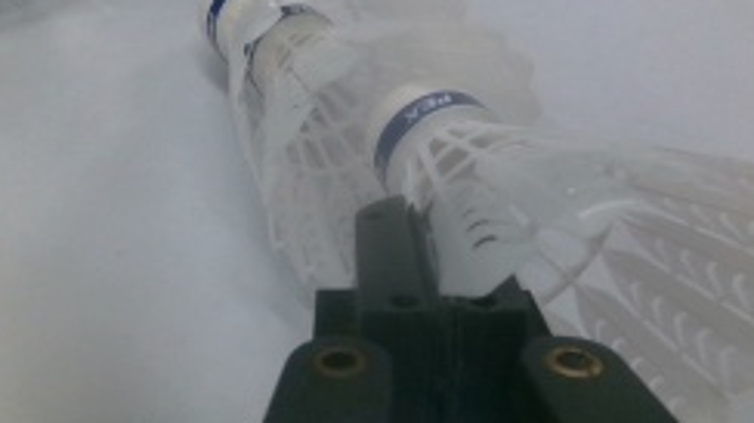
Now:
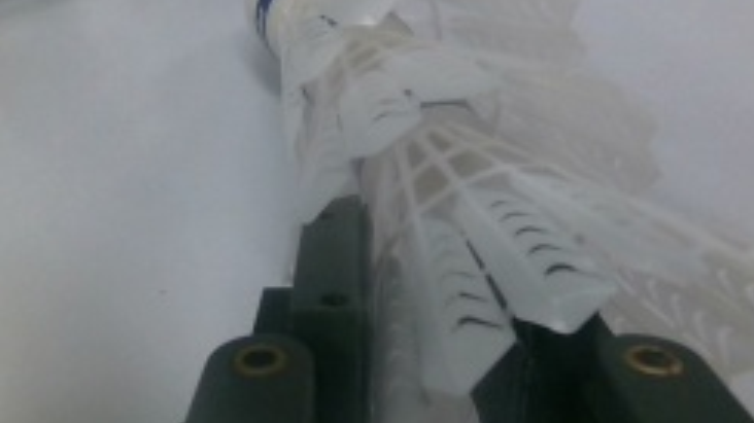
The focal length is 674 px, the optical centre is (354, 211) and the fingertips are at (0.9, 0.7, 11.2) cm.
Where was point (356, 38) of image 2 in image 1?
[283, 38]
